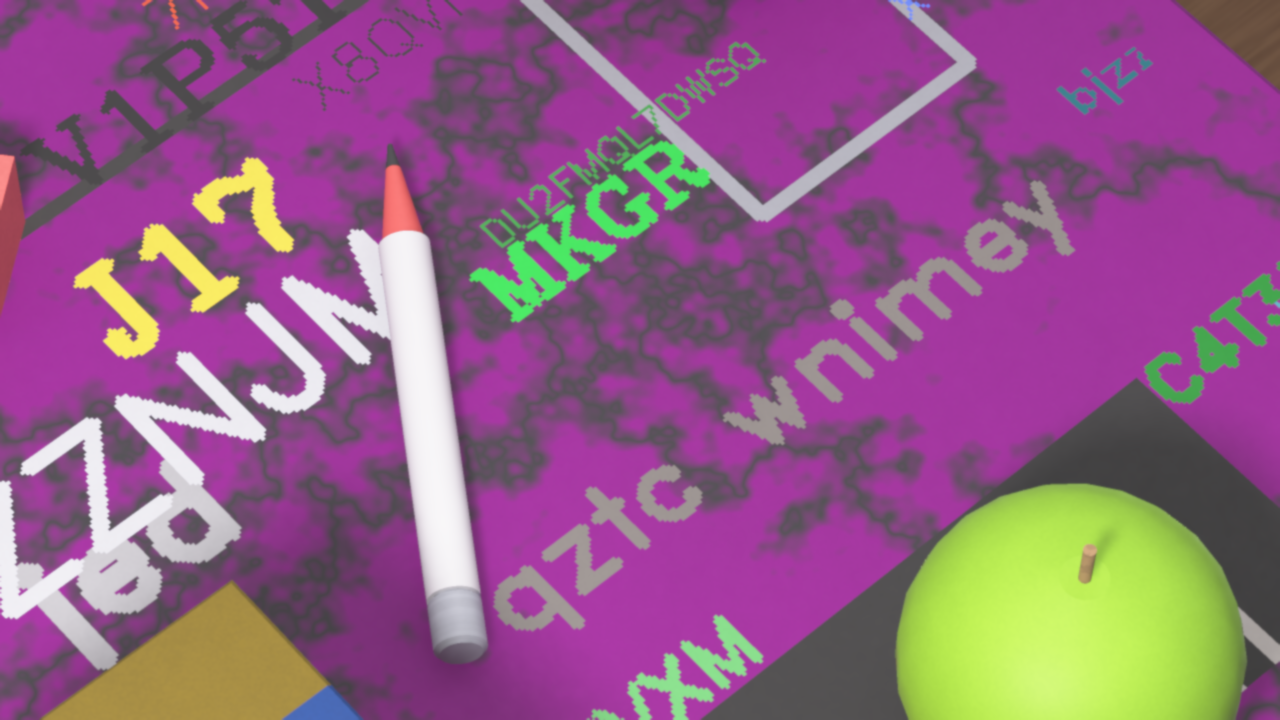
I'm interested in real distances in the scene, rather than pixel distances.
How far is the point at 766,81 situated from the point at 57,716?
0.245 m

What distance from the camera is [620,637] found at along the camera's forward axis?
0.928 m

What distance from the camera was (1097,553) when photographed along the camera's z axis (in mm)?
871

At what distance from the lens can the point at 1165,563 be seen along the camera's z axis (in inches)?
34.38

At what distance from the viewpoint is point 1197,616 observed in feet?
2.857

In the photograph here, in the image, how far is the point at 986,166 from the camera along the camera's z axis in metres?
0.988

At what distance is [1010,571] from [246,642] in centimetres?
14.1

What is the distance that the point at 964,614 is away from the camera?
87.1cm

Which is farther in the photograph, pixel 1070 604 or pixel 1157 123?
pixel 1157 123

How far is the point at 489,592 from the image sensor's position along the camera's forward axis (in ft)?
3.061

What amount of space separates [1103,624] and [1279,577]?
0.084 m

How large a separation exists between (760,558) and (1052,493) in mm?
76

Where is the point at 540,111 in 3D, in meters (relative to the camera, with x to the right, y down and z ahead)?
(-0.021, -0.051, 0.994)

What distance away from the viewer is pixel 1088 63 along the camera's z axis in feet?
3.288

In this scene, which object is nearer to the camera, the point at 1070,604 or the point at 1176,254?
the point at 1070,604

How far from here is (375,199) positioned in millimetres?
982

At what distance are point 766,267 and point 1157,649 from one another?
14.7cm

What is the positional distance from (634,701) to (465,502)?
0.052 metres

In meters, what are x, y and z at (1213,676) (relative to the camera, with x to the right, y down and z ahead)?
(0.104, 0.057, 0.872)

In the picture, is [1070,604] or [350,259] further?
[350,259]

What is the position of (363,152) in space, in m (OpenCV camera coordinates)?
(-0.057, -0.043, 0.988)
